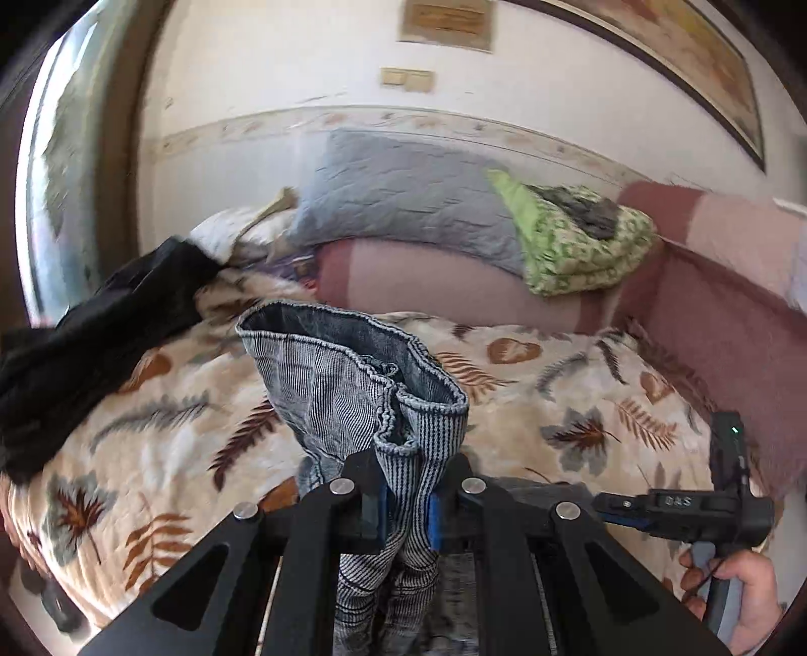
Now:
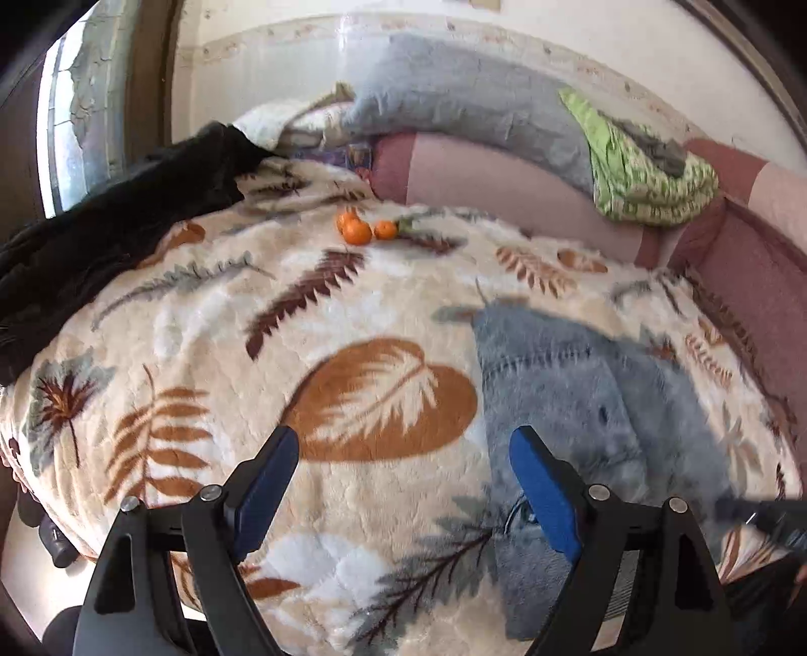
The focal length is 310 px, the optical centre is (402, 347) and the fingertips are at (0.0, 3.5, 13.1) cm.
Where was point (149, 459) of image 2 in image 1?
[155, 563]
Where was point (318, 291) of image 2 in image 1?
[265, 428]
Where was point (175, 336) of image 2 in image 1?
[159, 471]
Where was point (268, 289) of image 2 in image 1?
[226, 427]
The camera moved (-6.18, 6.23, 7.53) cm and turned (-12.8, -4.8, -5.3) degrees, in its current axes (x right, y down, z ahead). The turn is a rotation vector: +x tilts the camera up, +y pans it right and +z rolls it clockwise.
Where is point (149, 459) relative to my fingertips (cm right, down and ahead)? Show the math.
Match in image 1: (155, 563)
Lens distortion: too large to triangulate
Depth by eye ≈ 13.9 cm
Right of the camera ≈ -16.2 cm
Down from the camera ≈ 7.2 cm
From the fingertips = (right, down, depth) - fingertips = (-16.2, 7.2, 13.9) - (0.0, 3.5, 13.1) = (-16.2, 3.7, 0.8) cm
Between the fingers? no
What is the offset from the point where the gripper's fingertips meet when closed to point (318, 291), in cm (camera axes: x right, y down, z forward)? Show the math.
Match in image 1: (265, 428)
Lens distortion: too large to triangulate
Depth by eye ≈ 31.0 cm
Right of the camera ≈ -8.7 cm
Down from the camera ≈ -5.7 cm
From the fingertips = (right, down, depth) - fingertips = (-8.7, -5.7, 31.0) - (0.0, 3.5, 13.1) = (-8.7, -9.2, 17.9) cm
Between the fingers? no
